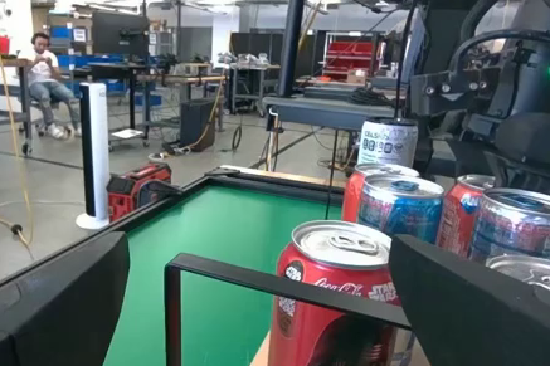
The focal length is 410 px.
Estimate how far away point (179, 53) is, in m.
4.812
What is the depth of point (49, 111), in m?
4.185
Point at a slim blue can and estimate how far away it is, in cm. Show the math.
Location: (403, 199)
Opposite edges: (361, 198), (441, 213)
Size in pixels = √((441 - 361)² + (213 - 198)²) = 81 px
True size ≈ 4.9 cm
Depth = focal length × true size / size in pixels = 410 × 4.9 / 81 = 24.8 cm
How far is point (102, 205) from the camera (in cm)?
240.2
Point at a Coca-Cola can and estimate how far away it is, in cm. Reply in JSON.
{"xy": [330, 347], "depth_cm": 19.1}
